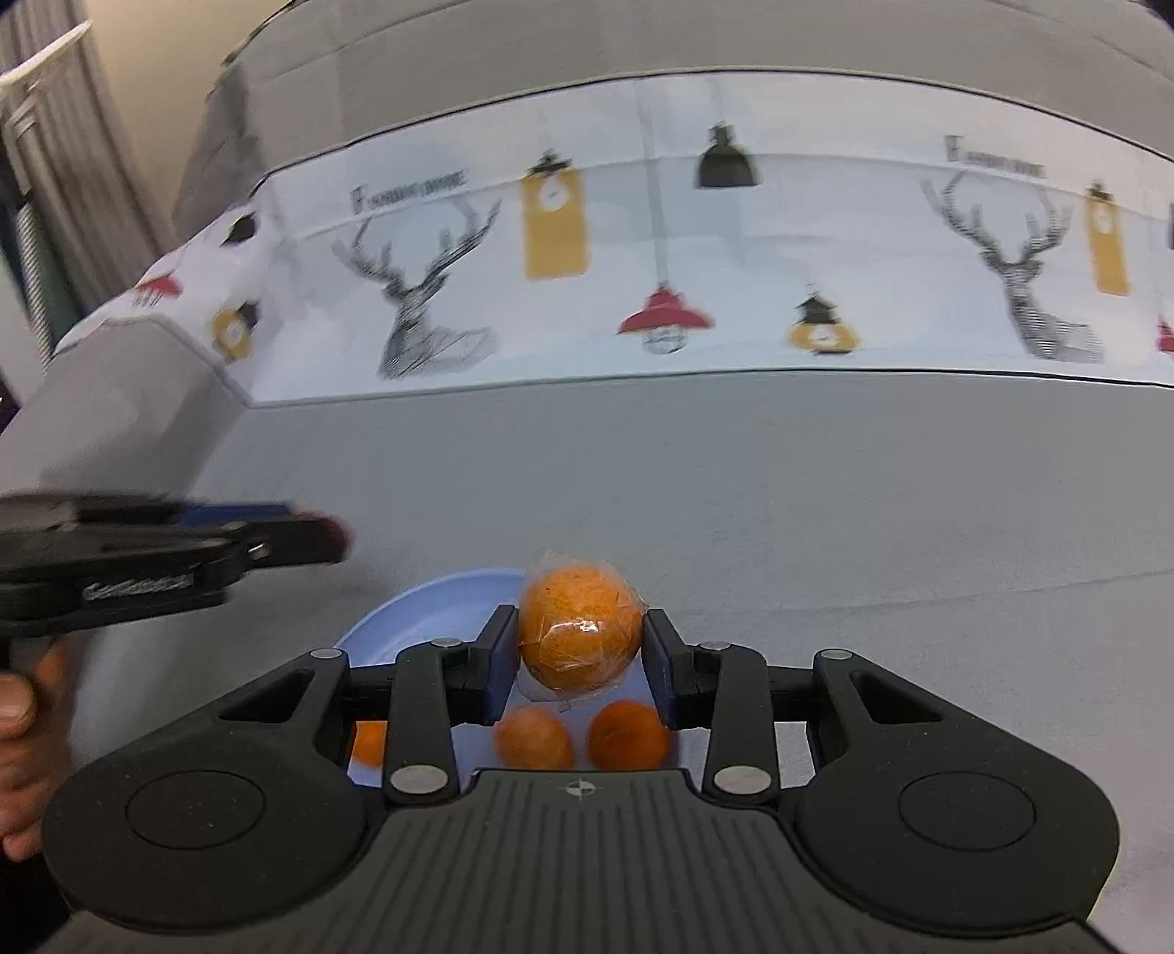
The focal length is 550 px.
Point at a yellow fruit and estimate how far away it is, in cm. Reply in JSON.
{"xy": [580, 617], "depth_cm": 12.0}
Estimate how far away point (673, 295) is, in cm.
46.4
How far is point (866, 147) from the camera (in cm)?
38.9
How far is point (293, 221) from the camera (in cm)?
52.0
